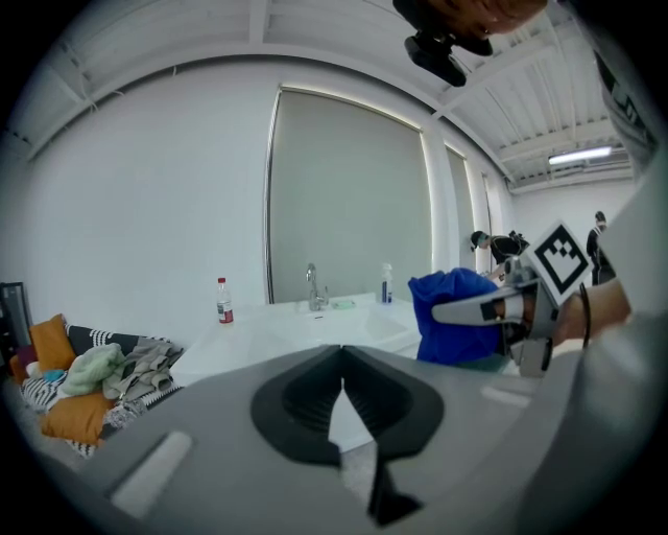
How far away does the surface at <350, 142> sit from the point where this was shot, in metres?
Approximately 1.099 metres.

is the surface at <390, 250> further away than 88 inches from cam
nope

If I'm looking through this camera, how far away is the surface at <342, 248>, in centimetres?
I'd estimate 111.9 centimetres.

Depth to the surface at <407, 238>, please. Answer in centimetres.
Its depth is about 132.7 centimetres.

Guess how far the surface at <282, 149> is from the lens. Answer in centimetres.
Estimated at 93.3 centimetres.

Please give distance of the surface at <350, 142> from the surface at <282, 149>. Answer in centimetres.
The distance is about 55.9 centimetres.

